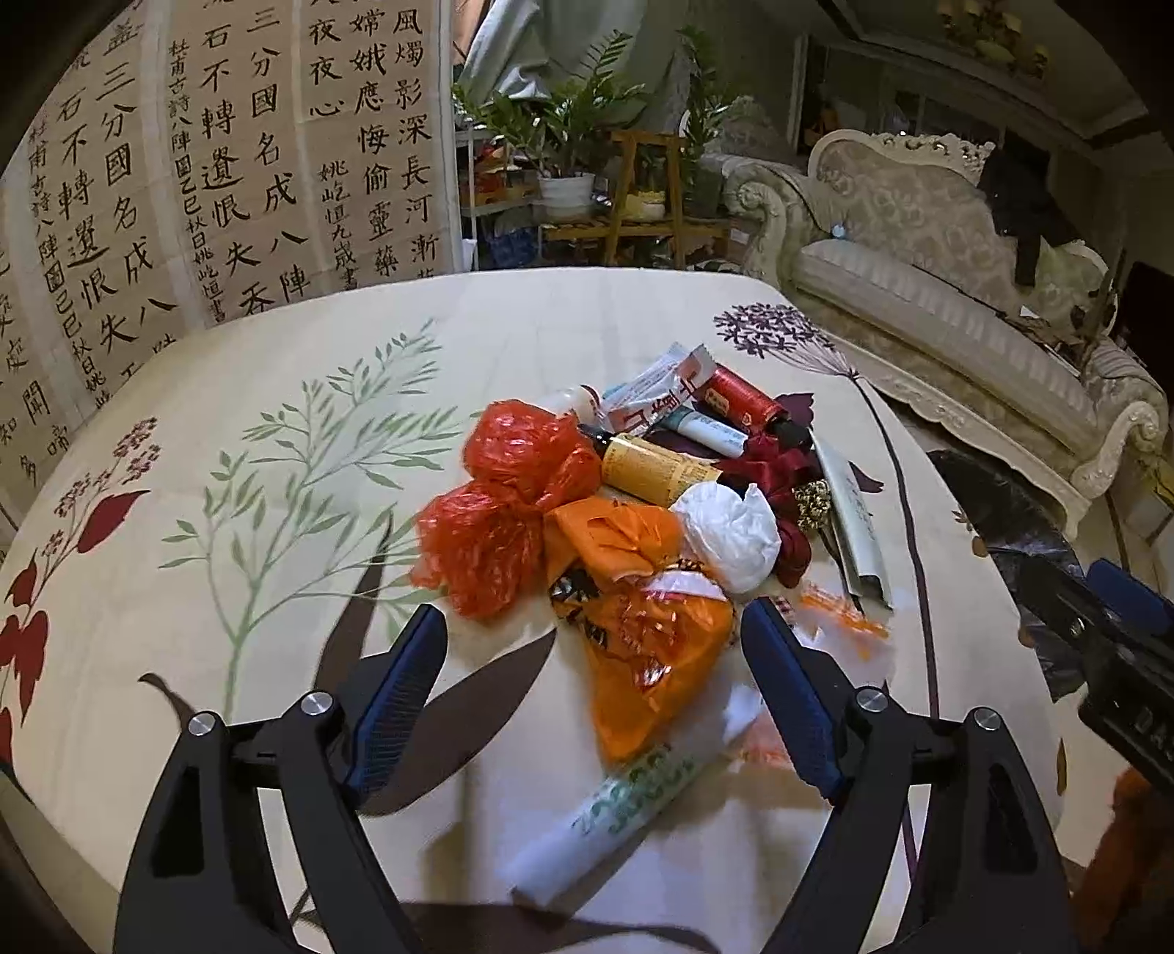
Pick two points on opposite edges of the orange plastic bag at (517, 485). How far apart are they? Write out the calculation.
True size ≈ 7.5 cm
Edges: (447, 593), (562, 417)
Apparent size = sqrt((562 - 447)^2 + (593 - 417)^2) = 210 px
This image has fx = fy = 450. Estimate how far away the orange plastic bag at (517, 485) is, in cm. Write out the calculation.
Depth = focal length * true size / apparent size = 450 * 7.5 / 210 = 16.1 cm
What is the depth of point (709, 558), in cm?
13.4
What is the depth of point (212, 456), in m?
0.21
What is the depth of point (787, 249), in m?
1.30
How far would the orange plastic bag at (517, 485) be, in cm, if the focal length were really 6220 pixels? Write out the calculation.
Depth = focal length * true size / apparent size = 6220 * 7.5 / 210 = 222.1 cm
